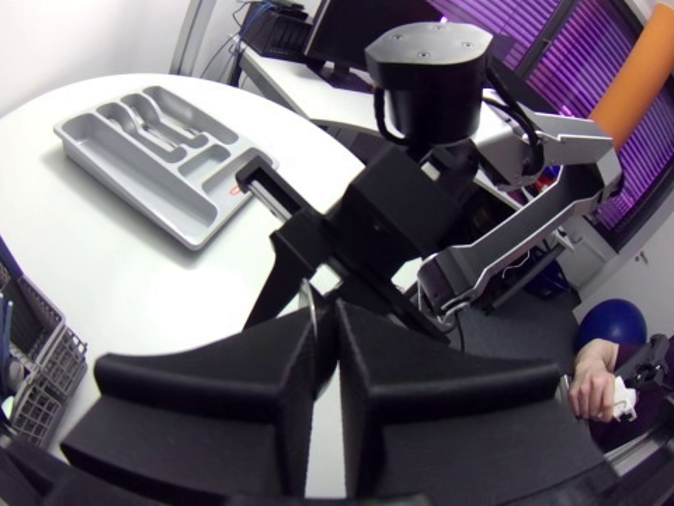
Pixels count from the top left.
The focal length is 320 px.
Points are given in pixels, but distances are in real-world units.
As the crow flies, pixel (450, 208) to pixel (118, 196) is 19.0 inches.
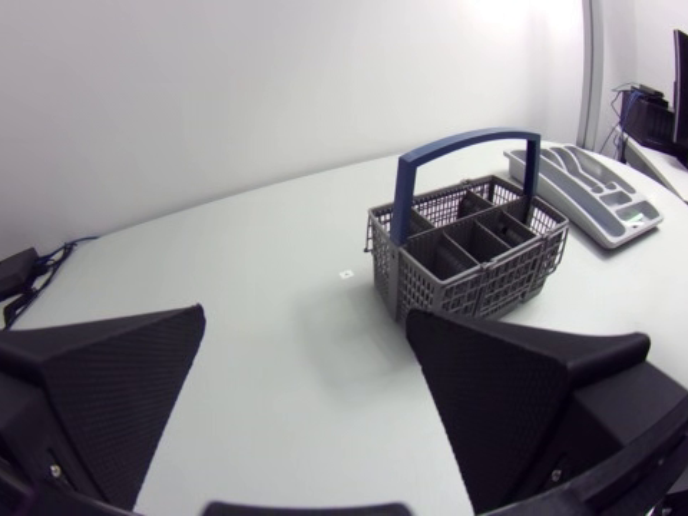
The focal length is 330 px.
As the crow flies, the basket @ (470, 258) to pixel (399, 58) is 24.6 inches.
